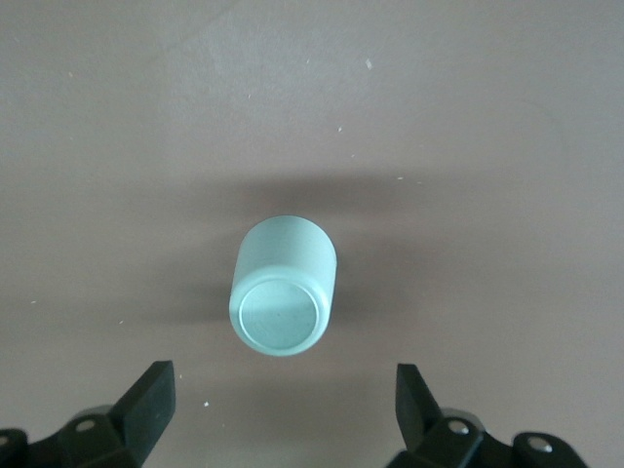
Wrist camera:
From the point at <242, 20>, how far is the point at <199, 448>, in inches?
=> around 13.6 in
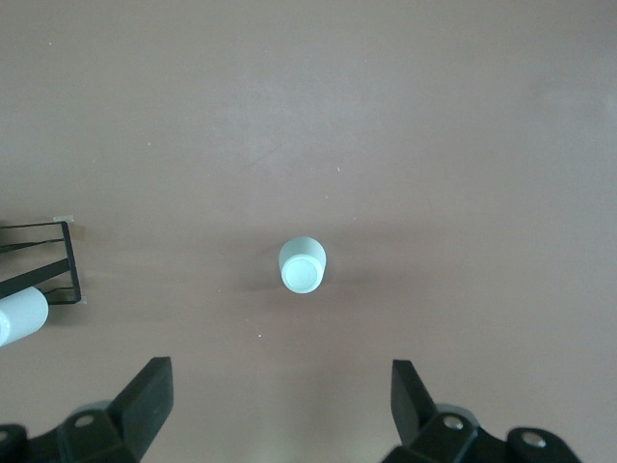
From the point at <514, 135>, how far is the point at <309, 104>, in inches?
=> around 12.4 in
